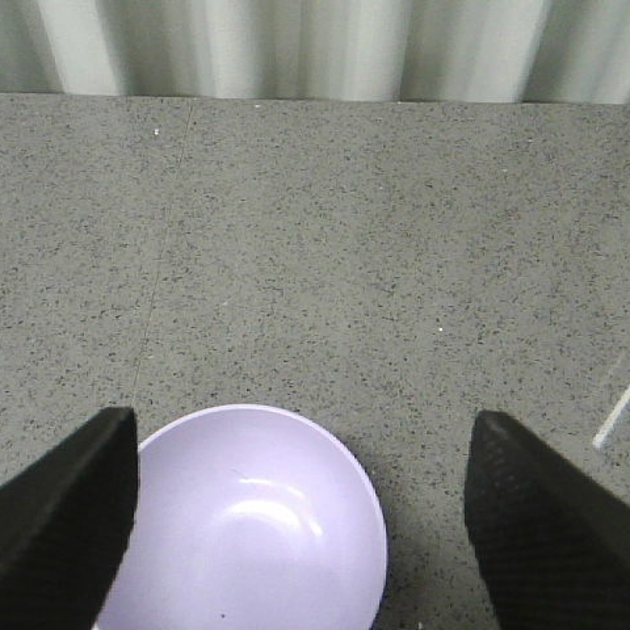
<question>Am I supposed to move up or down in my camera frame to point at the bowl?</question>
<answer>down</answer>
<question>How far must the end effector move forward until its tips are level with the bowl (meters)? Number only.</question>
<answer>0.170</answer>
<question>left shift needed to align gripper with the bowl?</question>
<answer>Yes.</answer>
